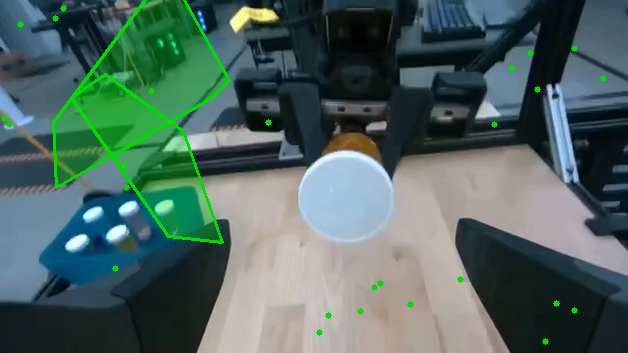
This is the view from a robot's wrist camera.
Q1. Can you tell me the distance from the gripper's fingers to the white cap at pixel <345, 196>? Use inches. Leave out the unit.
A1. 1.5

